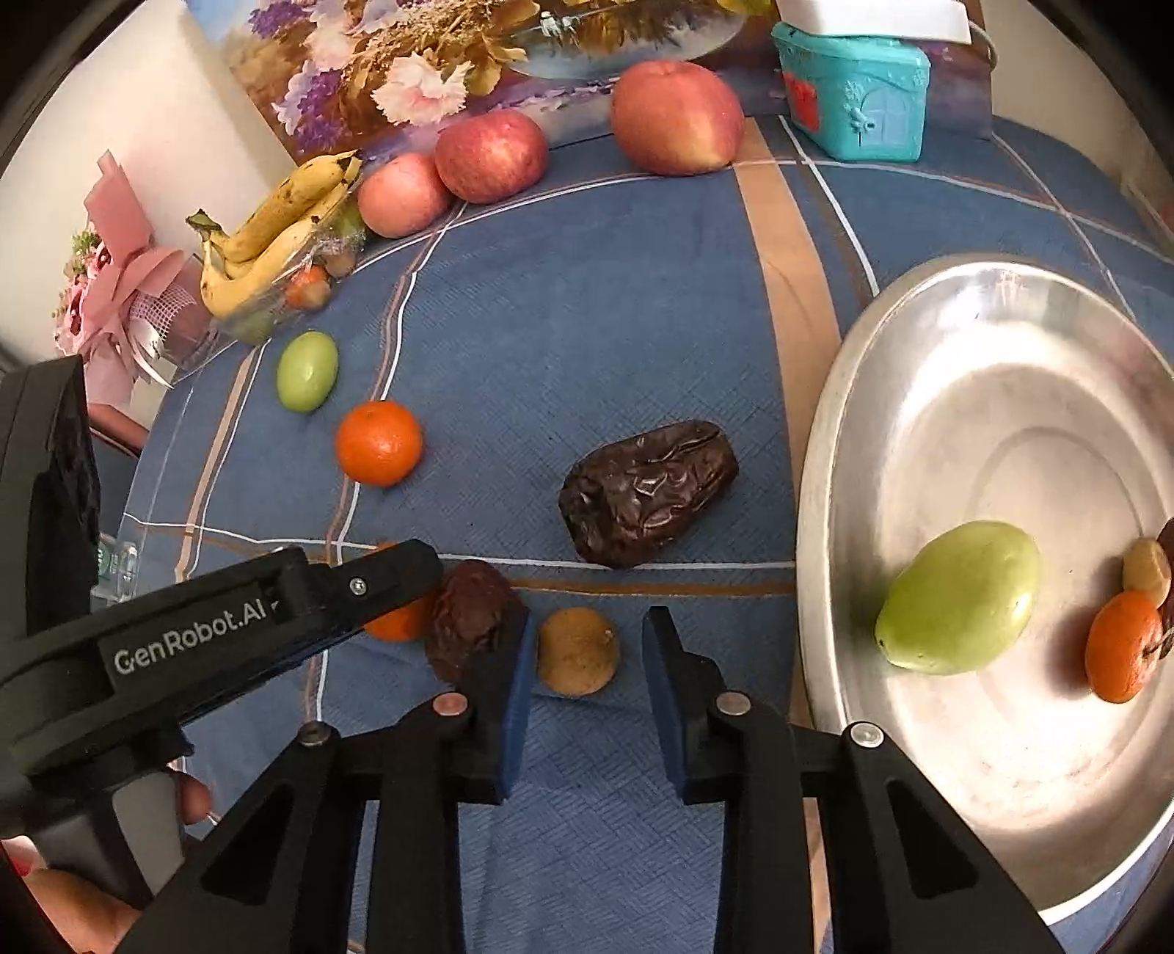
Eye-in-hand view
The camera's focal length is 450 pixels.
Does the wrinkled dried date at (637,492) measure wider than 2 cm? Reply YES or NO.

YES

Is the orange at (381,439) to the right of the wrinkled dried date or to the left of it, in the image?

left

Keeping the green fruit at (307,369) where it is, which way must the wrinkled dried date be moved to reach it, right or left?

left

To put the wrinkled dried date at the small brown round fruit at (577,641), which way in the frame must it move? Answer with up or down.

down

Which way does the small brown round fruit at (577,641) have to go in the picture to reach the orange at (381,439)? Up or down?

up

